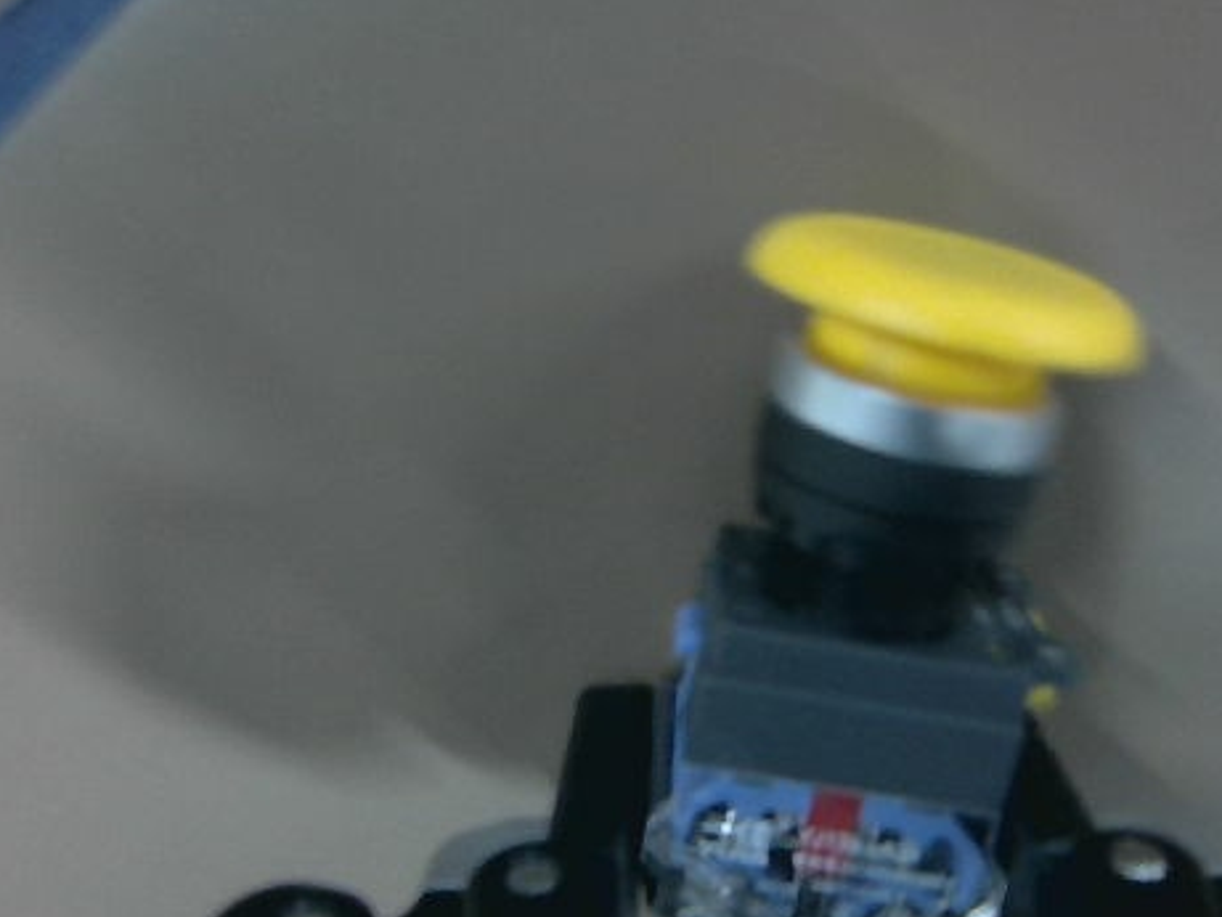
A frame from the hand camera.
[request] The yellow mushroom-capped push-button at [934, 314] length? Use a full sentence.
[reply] Tip to tip, the yellow mushroom-capped push-button at [934, 314] measures about 4.1 centimetres.
